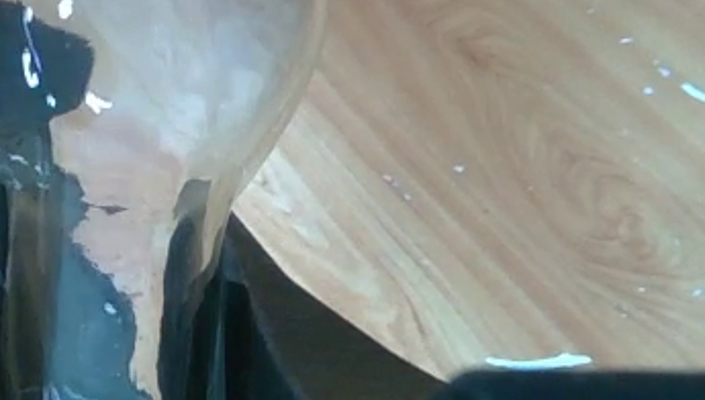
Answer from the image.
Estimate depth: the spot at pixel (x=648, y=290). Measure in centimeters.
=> 33 cm
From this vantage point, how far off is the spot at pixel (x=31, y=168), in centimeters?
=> 10 cm
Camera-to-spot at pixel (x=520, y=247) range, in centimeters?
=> 34 cm
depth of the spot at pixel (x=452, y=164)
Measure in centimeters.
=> 34 cm
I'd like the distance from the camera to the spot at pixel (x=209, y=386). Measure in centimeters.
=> 10 cm
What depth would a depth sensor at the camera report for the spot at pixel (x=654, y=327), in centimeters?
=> 33 cm
